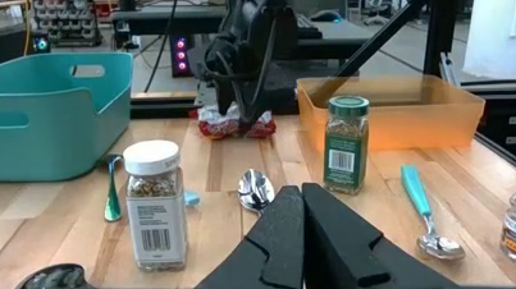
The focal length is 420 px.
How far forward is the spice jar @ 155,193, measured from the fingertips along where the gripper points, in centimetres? 19.9 centimetres
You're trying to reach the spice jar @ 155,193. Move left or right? left
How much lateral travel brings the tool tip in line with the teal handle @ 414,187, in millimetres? 162 millimetres right
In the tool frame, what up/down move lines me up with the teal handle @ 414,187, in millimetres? 165 millimetres down
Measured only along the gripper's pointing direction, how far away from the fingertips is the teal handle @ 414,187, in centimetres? 32.1 centimetres
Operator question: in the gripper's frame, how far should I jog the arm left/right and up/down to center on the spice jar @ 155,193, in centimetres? 9.5 centimetres left, then 10.7 centimetres down
